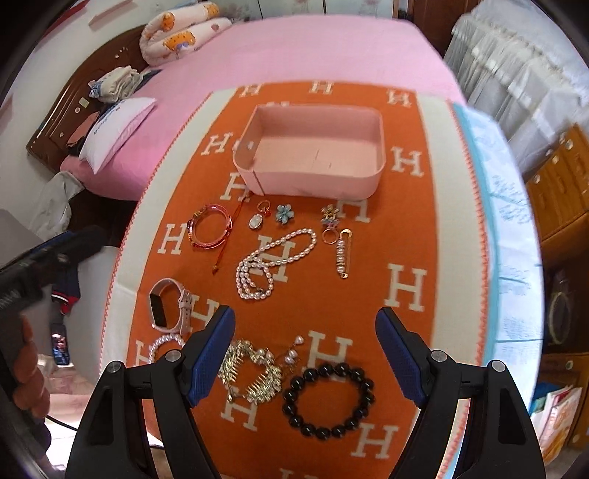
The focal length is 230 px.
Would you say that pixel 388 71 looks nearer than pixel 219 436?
No

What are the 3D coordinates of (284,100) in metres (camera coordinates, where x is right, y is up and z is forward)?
(-0.035, 0.268, 0.329)

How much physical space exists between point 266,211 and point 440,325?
0.222 m

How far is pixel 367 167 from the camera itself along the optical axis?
0.827 feet

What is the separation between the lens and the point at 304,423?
169 mm

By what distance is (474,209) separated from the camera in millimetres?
224

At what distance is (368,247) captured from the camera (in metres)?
0.224

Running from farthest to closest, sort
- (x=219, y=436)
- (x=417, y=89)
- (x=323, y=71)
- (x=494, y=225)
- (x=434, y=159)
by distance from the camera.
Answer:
(x=323, y=71), (x=417, y=89), (x=434, y=159), (x=494, y=225), (x=219, y=436)

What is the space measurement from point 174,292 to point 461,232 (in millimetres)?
344

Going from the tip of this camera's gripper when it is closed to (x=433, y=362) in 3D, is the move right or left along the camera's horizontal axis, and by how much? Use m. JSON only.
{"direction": "right", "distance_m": 0.048}

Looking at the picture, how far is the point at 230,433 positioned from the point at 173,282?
0.182m

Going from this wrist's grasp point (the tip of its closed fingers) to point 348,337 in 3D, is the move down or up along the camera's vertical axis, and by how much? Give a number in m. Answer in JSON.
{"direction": "down", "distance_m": 0.041}

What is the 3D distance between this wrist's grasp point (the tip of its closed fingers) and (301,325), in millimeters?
82

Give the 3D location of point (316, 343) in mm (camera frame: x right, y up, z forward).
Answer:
(11, -83, 197)

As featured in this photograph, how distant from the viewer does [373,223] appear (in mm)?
232

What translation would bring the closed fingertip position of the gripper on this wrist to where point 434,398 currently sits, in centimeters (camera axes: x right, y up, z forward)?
(4.1, -1.0, -7.7)

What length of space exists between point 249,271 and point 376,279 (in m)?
0.129

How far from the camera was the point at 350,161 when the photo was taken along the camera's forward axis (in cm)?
25.8

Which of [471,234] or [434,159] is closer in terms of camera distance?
[471,234]

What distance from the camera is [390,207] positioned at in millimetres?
236

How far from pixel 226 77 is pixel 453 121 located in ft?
2.658

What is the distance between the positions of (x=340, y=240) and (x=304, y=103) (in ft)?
0.849

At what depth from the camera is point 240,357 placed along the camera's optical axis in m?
0.198

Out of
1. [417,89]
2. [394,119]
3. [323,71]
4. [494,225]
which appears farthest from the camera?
[323,71]

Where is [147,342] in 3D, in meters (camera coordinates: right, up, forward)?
(-0.195, -0.109, 0.213)

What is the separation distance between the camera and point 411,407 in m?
0.162

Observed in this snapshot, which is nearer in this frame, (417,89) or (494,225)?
(494,225)
